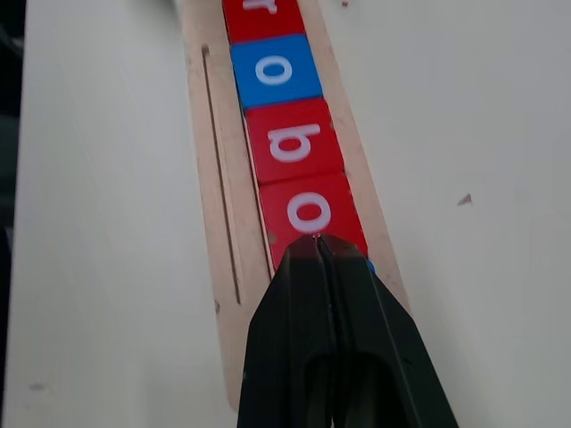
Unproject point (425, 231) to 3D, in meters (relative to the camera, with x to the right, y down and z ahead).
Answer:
(0.048, 0.006, 0.117)

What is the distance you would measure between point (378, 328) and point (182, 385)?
6.8cm

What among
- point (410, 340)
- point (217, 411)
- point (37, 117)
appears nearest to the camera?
point (410, 340)

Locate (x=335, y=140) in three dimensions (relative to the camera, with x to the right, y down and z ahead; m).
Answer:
(0.018, -0.024, 0.116)

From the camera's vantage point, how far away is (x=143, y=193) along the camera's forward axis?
12.2 cm

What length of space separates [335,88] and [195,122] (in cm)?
5.1

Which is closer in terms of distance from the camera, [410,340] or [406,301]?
[410,340]

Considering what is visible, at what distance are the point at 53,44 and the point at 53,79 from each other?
18 millimetres

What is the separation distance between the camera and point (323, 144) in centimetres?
11.5

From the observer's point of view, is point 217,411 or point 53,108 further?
point 53,108

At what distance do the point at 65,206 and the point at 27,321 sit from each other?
0.039 meters

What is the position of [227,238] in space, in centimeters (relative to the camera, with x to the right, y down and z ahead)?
(-1.6, 0.8, 10.9)

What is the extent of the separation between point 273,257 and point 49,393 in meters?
0.077

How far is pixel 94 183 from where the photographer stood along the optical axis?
12.4cm

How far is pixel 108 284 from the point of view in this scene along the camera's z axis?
11.2 cm

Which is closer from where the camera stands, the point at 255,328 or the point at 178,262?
the point at 255,328

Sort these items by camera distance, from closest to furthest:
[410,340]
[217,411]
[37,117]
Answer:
[410,340], [217,411], [37,117]

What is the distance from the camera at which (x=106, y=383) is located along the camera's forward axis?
0.103 m

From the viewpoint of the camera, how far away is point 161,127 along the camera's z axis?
12.9 cm

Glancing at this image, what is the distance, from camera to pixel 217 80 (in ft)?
0.417

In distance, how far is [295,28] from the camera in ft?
0.427

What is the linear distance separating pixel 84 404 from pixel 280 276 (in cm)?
7.6

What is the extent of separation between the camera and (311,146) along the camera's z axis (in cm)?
11.5
